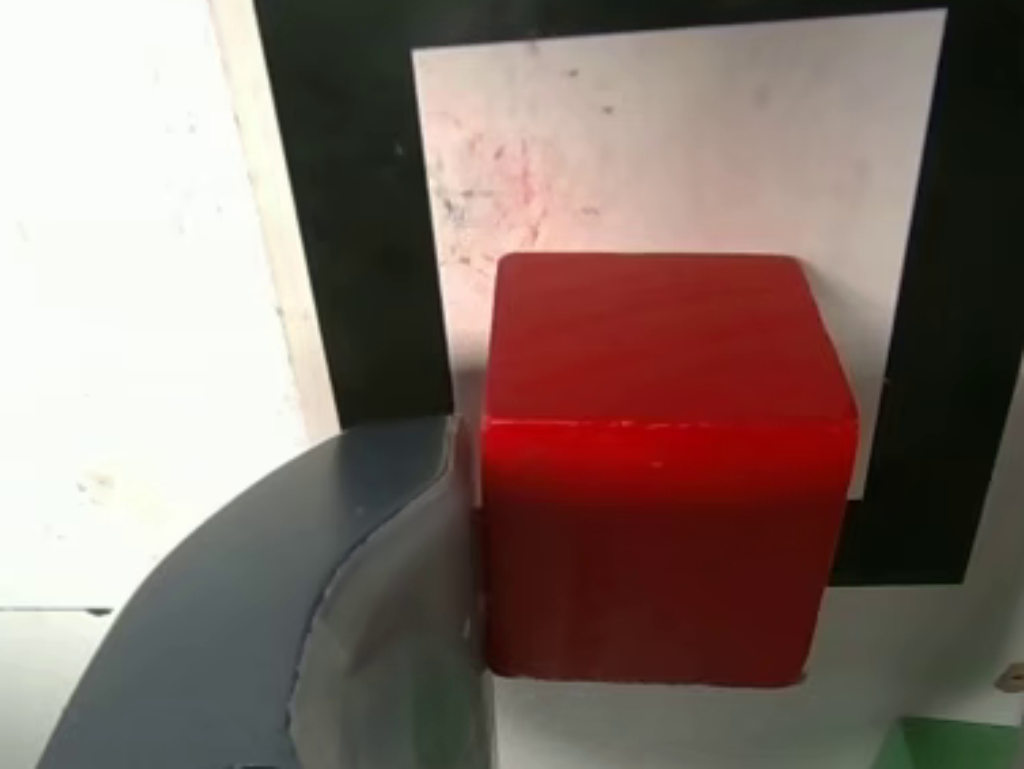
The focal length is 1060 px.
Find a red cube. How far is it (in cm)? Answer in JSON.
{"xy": [672, 408], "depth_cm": 10.7}
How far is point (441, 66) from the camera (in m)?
0.128
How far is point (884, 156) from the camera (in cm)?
13.0
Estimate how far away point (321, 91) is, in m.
0.131
